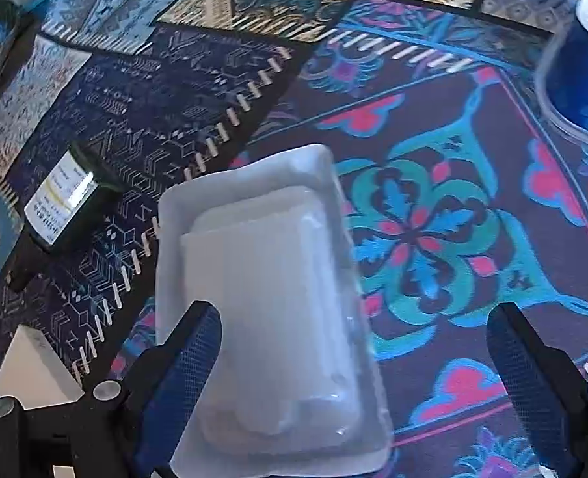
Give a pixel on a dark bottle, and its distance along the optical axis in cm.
[64, 204], 17.0 cm

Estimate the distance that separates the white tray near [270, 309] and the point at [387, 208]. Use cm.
The real-world distance between the white tray near [270, 309] and the point at [387, 208] is approximately 6.4 cm.

